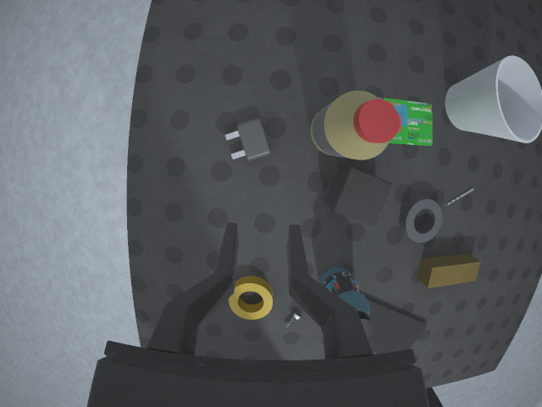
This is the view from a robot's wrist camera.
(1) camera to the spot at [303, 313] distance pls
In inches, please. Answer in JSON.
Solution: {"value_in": 13.4}
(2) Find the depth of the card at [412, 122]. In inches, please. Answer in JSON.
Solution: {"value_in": 11.4}
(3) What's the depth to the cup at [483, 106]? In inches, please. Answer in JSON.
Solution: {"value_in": 8.0}
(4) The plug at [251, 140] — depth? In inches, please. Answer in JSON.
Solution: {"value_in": 11.0}
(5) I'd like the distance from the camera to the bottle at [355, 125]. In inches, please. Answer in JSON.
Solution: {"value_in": 6.9}
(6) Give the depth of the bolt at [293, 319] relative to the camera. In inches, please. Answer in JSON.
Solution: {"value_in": 13.1}
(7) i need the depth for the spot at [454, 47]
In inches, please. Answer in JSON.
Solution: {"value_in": 10.4}
